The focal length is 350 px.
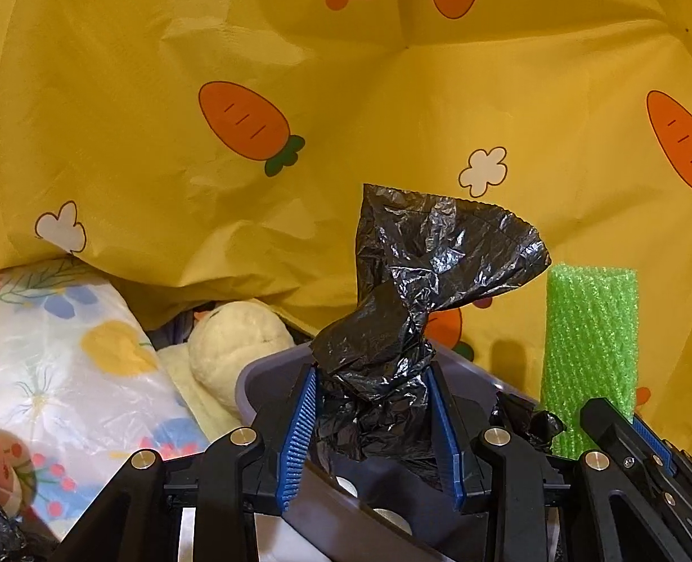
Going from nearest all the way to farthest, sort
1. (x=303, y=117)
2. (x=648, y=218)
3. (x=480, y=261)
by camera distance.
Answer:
(x=480, y=261)
(x=648, y=218)
(x=303, y=117)

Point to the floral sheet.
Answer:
(66,359)

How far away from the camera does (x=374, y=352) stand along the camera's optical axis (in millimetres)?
105

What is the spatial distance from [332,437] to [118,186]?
339 millimetres

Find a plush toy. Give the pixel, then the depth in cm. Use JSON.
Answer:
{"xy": [235, 342], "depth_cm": 34.8}

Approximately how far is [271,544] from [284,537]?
12mm

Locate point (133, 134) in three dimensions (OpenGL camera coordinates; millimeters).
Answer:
(-230, 157, -291)

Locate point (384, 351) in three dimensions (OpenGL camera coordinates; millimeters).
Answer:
(12, -22, -104)

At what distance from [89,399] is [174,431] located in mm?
77

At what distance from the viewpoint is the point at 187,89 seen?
313 mm

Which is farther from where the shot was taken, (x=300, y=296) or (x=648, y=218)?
(x=300, y=296)

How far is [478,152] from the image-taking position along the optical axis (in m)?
0.38

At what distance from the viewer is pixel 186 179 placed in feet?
1.22

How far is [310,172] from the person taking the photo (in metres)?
0.47

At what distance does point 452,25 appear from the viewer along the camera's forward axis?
1.095 feet

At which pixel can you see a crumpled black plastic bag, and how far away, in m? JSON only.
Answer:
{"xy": [421, 291], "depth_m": 0.108}

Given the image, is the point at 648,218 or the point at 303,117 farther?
the point at 303,117

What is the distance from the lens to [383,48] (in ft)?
1.27

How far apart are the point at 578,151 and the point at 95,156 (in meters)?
0.51

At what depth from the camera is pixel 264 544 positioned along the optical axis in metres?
0.17
